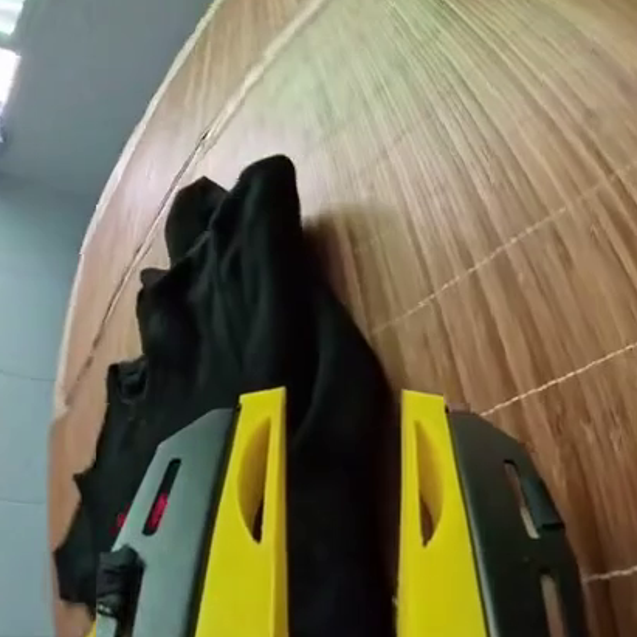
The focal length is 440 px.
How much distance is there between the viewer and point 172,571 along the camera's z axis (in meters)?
0.065

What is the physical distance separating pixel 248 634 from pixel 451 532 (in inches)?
1.61

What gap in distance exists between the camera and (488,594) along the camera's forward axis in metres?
0.059

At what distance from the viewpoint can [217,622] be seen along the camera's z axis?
0.057m

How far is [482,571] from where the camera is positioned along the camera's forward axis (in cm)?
6.3

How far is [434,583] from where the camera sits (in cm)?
6.2

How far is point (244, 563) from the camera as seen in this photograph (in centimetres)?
6.6

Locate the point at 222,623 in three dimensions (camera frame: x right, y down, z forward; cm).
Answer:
(-1.6, 4.7, 5.6)

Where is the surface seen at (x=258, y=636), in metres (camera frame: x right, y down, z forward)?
(-0.010, 0.048, 0.054)

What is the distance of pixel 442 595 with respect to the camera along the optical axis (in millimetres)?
60

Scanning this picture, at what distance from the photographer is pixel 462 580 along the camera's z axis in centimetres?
6.2

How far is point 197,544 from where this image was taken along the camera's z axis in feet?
0.228

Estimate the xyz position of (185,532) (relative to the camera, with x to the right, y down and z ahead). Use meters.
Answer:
(-0.026, 0.039, 0.072)
